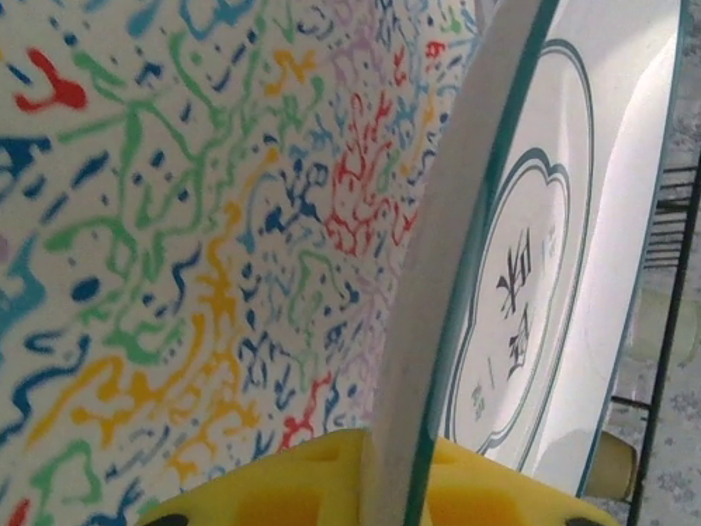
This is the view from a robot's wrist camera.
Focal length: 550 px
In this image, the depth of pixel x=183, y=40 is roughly 0.121 metres.
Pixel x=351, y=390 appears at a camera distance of 0.212 metres.
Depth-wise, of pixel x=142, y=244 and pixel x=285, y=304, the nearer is pixel x=142, y=244.
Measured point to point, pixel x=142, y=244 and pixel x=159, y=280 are 0.010 metres apart.
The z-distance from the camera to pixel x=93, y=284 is 0.114 metres.
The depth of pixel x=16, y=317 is 0.102 metres.
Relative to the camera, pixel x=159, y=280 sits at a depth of 0.128 metres.
